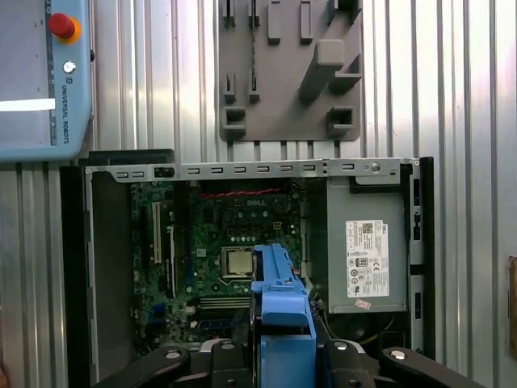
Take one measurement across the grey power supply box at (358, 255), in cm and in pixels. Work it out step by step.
Real span ≈ 11.9 cm
Edge pixels: (356, 194), (360, 311)
Span in pixels = √((360 - 356)² + (311 - 194)²) = 117 px
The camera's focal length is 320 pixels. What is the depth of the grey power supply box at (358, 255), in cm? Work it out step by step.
Depth = focal length × real span / span in pixels = 320 × 11.9 / 117 = 32.5 cm
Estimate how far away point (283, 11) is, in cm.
46.1
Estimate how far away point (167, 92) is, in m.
0.470
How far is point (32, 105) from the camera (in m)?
0.440
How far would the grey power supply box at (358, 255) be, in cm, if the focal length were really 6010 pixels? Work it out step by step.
Depth = focal length × real span / span in pixels = 6010 × 11.9 / 117 = 611.3 cm
